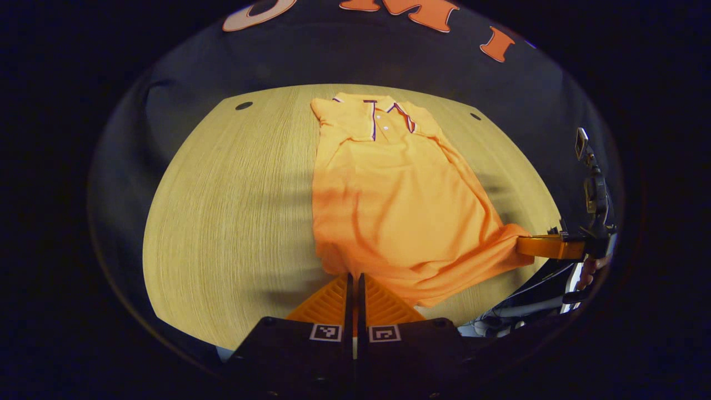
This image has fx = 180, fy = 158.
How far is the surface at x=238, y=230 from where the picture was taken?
7.7 inches.
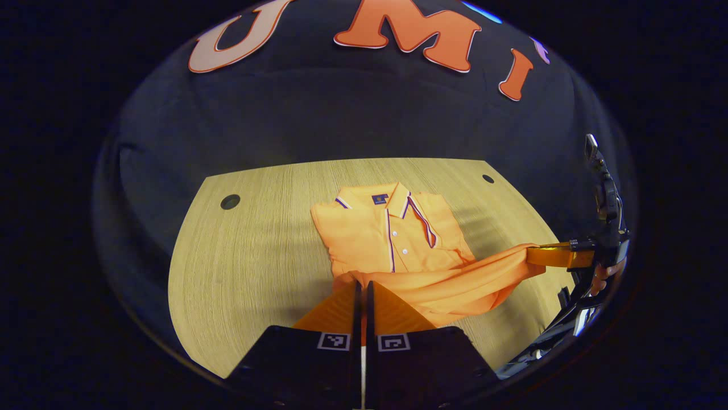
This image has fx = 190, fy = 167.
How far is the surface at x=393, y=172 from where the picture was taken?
21.2 inches.
